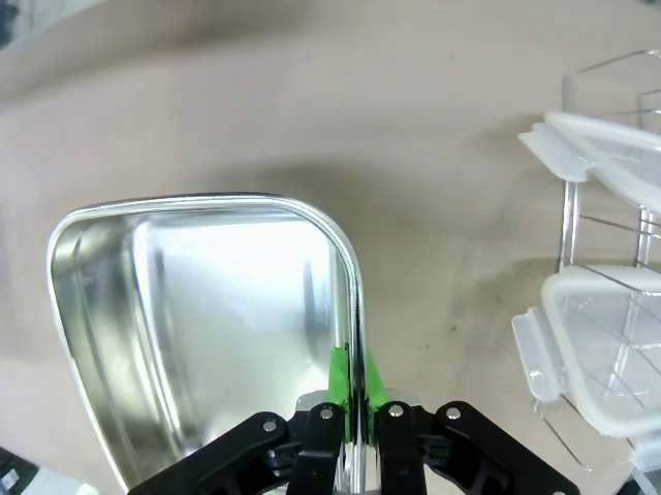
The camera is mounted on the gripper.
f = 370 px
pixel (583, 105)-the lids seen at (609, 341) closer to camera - Pixel (583, 105)
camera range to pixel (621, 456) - 307 mm
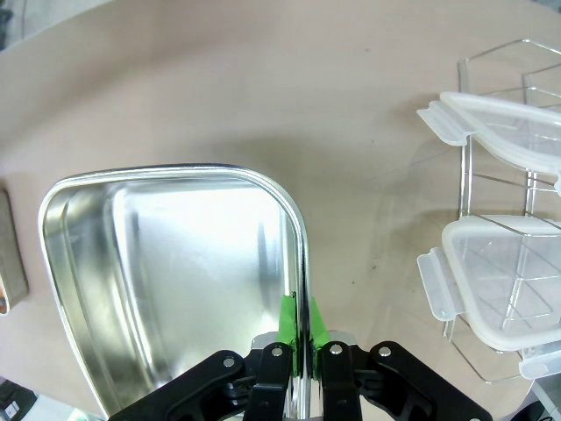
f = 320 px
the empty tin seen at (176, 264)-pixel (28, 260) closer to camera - The empty tin seen at (176, 264)
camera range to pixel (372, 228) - 296 mm
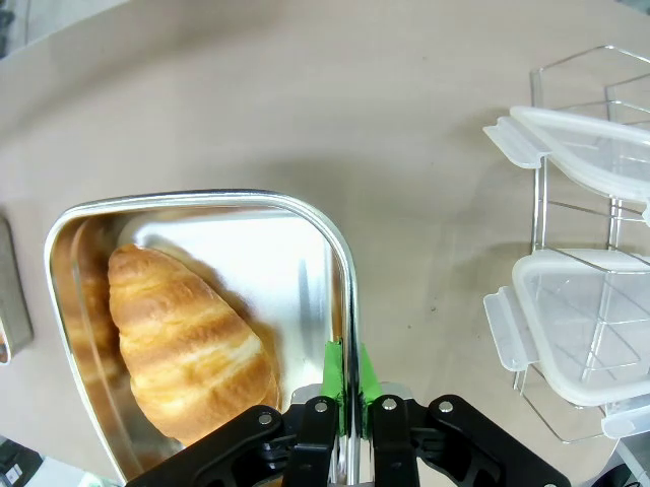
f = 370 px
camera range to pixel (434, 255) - 294 mm
